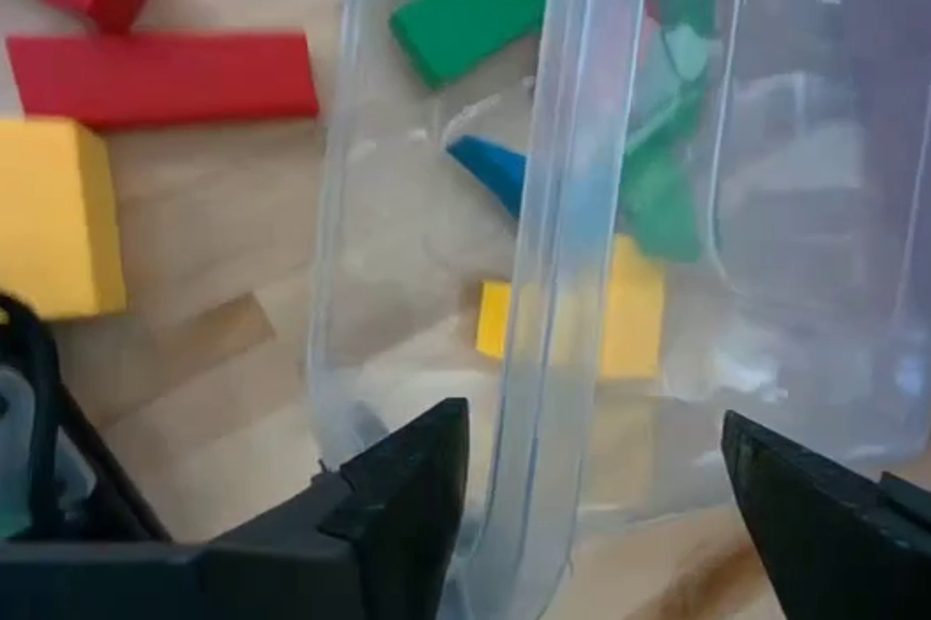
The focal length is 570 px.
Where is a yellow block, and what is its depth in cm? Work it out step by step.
Position in the image: (41, 184)
Opposite edges: (46, 119), (46, 317)
Apparent size = 317 - 119 = 198 px
Real size: about 6.1 cm
Depth = focal length * real size / apparent size = 570 * 6.1 / 198 = 17.6 cm
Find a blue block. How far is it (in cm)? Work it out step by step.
Position in the image: (491, 161)
Opposite edges: (482, 183), (513, 152)
Apparent size = sqrt((513 - 482)^2 + (183 - 152)^2) = 44 px
Real size: about 1.8 cm
Depth = focal length * real size / apparent size = 570 * 1.8 / 44 = 23.3 cm
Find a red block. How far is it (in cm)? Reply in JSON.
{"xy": [147, 80], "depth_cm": 19.7}
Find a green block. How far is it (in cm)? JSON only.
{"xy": [453, 32], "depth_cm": 23.4}
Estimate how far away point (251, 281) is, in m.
0.222
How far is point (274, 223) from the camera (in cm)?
22.3
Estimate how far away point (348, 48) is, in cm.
22.5
